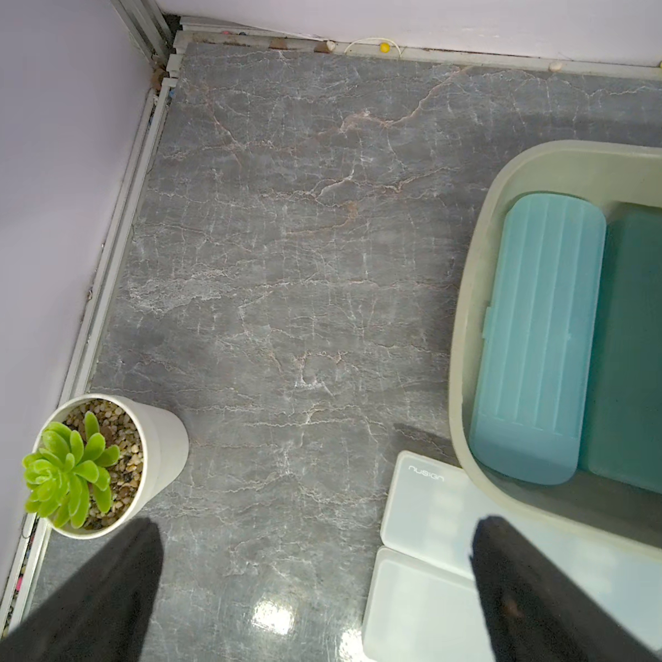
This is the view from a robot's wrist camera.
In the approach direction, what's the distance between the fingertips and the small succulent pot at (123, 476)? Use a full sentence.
Ignoring sideways offset, the small succulent pot at (123, 476) is ahead of the fingertips along the tool axis by 130 mm.
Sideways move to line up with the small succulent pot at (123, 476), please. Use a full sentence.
The lateral move that lines the hand up with the small succulent pot at (123, 476) is 133 mm to the left.
